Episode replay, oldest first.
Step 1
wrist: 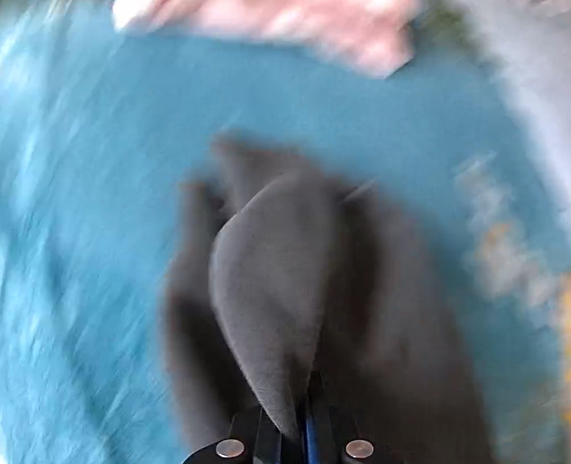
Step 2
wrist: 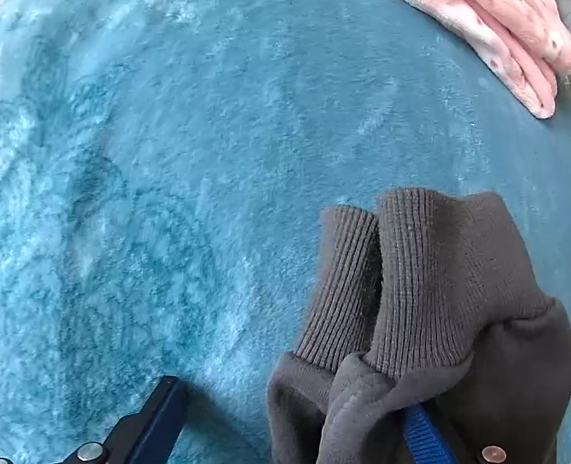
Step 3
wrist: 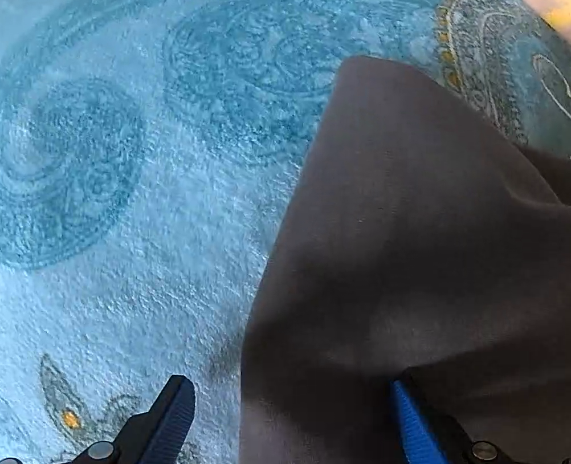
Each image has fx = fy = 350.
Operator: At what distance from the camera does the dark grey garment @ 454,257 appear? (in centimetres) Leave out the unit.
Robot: 11
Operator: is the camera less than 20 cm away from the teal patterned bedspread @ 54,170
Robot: yes
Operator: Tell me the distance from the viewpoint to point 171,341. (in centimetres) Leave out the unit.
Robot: 12
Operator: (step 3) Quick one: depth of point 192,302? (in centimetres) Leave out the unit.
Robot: 12
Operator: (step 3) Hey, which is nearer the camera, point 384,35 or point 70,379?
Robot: point 70,379
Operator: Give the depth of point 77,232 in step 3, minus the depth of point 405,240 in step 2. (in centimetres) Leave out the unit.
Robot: 2
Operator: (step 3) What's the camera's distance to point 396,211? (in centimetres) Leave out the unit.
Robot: 12
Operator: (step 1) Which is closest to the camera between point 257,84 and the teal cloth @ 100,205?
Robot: teal cloth @ 100,205
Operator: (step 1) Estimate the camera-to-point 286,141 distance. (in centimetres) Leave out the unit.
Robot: 26
